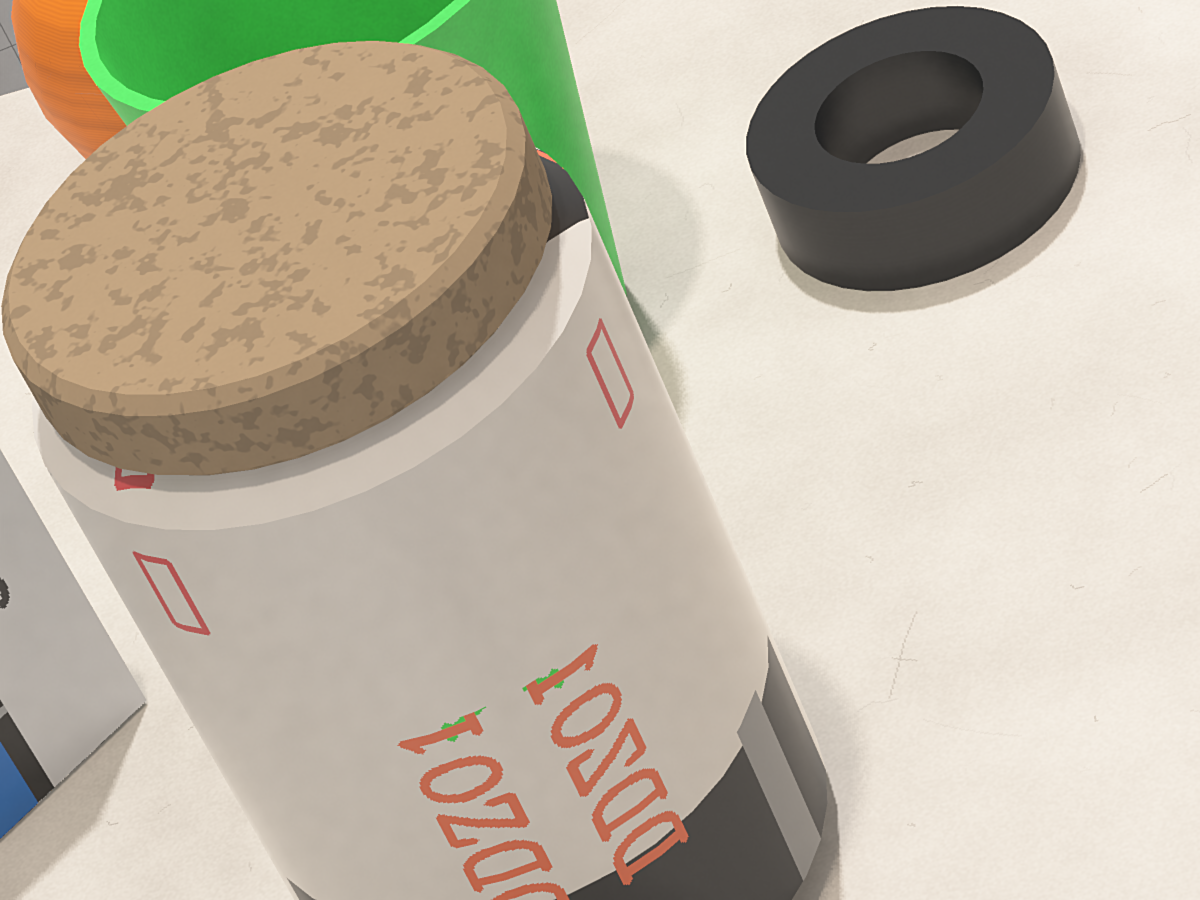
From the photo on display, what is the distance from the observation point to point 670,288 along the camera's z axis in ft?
2.417

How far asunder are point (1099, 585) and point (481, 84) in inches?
5.97

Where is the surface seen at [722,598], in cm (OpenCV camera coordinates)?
(1.8, 2.2, 58.1)

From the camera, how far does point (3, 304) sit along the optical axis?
552mm

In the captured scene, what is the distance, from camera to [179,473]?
0.529m

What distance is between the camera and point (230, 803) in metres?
0.672

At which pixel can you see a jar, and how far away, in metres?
(407, 496), 0.528 metres

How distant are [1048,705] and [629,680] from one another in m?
0.091

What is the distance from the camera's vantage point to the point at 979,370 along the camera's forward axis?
690mm

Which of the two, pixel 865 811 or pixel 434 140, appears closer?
pixel 434 140

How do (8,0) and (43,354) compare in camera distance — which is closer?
(43,354)

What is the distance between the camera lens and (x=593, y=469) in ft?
1.793

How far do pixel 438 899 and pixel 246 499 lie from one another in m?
0.080

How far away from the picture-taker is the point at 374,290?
20.59 inches

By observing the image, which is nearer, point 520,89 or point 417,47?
point 417,47

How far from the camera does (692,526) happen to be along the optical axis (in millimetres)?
573

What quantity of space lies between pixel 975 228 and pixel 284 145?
187 millimetres

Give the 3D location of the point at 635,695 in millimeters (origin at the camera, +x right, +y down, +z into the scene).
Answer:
(5, 35, 564)
